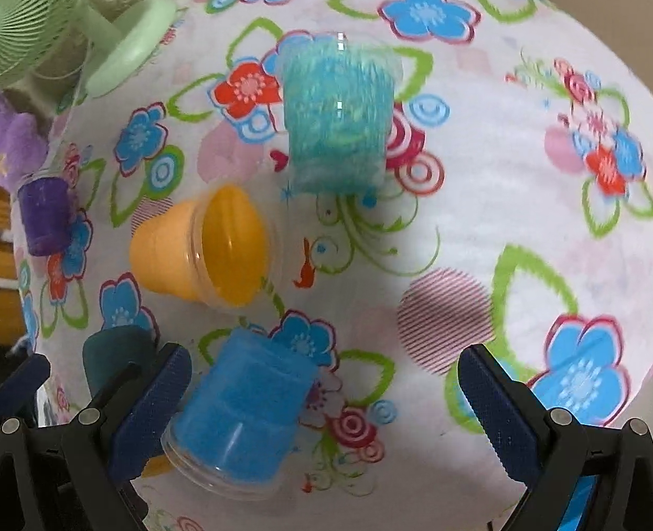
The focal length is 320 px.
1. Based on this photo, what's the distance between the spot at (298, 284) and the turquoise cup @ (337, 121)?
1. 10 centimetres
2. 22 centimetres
1
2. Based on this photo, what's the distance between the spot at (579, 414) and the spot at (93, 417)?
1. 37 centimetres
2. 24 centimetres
2
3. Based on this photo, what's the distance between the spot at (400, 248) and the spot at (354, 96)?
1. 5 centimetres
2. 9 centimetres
2
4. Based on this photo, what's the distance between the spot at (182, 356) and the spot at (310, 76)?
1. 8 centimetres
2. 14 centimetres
2
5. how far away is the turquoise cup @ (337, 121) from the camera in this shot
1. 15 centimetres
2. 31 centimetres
1
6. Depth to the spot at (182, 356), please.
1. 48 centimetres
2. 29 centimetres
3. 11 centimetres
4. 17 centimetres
3
